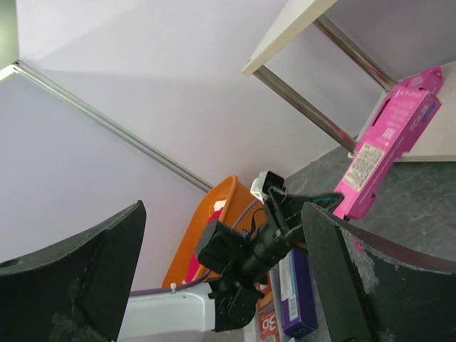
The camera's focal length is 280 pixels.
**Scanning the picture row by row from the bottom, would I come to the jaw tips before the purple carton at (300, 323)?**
no

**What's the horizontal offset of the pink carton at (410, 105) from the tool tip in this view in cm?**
21.0 right

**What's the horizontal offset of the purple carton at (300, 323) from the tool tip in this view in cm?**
12.9 right

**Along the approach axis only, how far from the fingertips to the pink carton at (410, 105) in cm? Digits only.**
17.5

